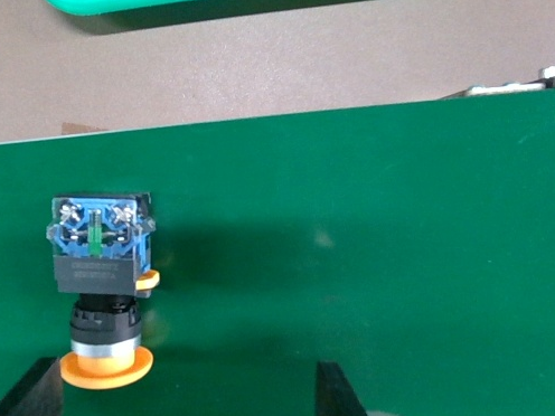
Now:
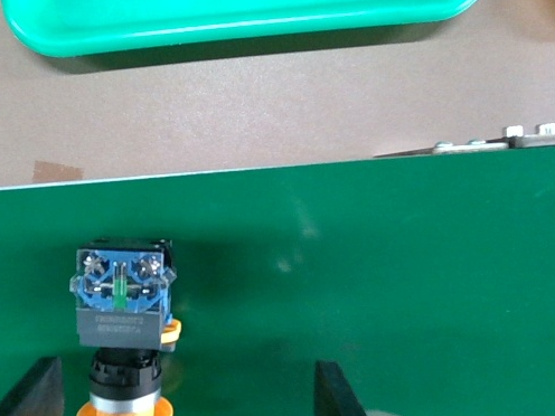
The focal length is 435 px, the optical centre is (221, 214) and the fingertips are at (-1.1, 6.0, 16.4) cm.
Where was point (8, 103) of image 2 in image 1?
[36, 66]
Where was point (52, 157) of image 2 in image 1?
[79, 119]
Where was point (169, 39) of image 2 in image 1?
out of view
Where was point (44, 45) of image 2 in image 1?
[68, 3]
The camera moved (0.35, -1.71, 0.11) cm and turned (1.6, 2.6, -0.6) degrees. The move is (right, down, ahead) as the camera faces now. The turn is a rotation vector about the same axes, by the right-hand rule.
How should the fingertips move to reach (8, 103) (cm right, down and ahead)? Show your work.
Same point in image 1: (36, 66)
Lens distortion: small
Corrected for the turn = (36, 66) rotated by (-1.6, -2.6, 0.6) degrees = (16, 75)
Disparity in y = 75 − 103 = -28 px
Pixels from centre = 75 − 214 = -139 px
Depth = (focal length × move down − pixels from centre × move ahead) / disparity = (435 × (-1.71) − (-139) × 0.11) / (-28) = (-743.85 − (-15.29)) / (-28) = -728.56 / (-28) = 26.0 cm
Right of the camera = (x − centre x) × depth / focal length = (8 − 221) × 26.0 / 435 = -12.7 cm
Down from the camera = (y − centre y) × depth / focal length = (103 − 214) × 26.0 / 435 = -6.6 cm
Offset = (right, down, depth) − fingertips = (-12.7, -6.6, 26.0) − (-1.1, 6.0, 16.4) = (-11.6, -12.6, 9.6) cm
Between the fingers? no
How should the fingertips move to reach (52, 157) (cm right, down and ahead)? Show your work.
Same point in image 1: (79, 119)
Lens distortion: small
Corrected for the turn = (79, 119) rotated by (-1.6, -2.6, 0.6) degrees = (59, 129)
Disparity in y = 129 − 157 = -28 px
Pixels from centre = 129 − 214 = -85 px
Depth = (focal length × move down − pixels from centre × move ahead) / disparity = (435 × (-1.71) − (-85) × 0.11) / (-28) = (-743.85 − (-9.35)) / (-28) = -734.5 / (-28) = 26.2 cm
Right of the camera = (x − centre x) × depth / focal length = (52 − 221) × 26.2 / 435 = -10.2 cm
Down from the camera = (y − centre y) × depth / focal length = (157 − 214) × 26.2 / 435 = -3.4 cm
Offset = (right, down, depth) − fingertips = (-10.2, -3.4, 26.2) − (-1.1, 6.0, 16.4) = (-9.1, -9.4, 9.8) cm
Between the fingers? no
